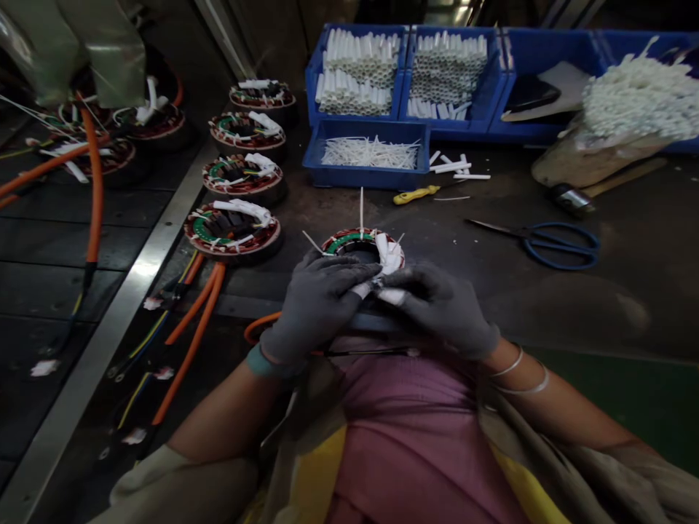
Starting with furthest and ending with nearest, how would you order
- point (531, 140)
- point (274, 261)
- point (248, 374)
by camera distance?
point (531, 140) > point (274, 261) > point (248, 374)

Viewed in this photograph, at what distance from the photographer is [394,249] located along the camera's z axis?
0.297 m

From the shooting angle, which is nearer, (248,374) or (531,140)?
(248,374)

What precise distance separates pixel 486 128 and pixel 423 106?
6.67 inches

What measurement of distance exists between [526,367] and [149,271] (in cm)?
54.5

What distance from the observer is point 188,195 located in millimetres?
426

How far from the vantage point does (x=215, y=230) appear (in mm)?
351

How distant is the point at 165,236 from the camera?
40.2 cm

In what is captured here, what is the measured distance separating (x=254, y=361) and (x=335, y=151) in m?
0.441

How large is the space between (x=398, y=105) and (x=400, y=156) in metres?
0.100

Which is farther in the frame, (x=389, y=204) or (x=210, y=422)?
(x=389, y=204)

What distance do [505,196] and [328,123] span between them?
36.2cm

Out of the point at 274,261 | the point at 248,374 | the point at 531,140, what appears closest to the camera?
the point at 248,374

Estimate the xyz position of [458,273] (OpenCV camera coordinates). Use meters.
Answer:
(0.166, 0.024, 0.337)

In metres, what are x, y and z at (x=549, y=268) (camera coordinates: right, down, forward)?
(0.302, 0.013, 0.326)

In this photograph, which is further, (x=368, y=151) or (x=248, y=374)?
(x=368, y=151)

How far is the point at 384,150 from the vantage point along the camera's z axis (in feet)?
1.311

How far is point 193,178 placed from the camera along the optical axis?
43.9 centimetres

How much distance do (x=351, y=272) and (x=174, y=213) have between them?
0.371 m

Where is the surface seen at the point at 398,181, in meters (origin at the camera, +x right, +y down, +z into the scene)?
(0.080, -0.172, 0.364)

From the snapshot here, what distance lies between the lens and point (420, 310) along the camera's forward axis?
22.4 cm

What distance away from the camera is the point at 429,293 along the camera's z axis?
8.91 inches

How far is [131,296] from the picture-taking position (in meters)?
0.370
